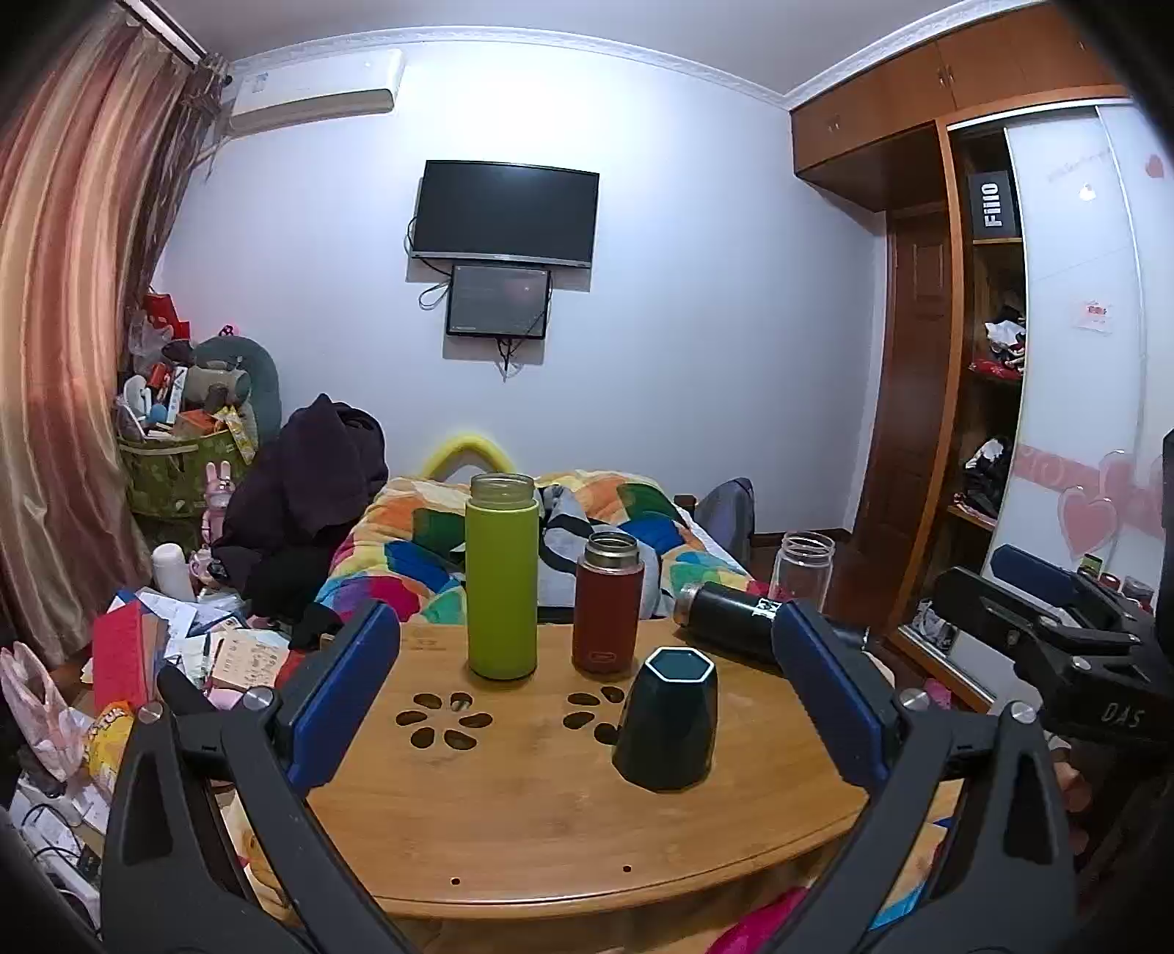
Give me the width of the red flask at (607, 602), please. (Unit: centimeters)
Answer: 5.8 cm.
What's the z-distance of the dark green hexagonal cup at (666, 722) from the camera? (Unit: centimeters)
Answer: 24.9 cm.
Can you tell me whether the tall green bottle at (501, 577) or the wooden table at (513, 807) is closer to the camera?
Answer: The wooden table.
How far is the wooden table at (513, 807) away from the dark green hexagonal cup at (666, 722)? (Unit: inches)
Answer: 4.6 in.
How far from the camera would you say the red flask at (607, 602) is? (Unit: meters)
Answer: 0.380 m.
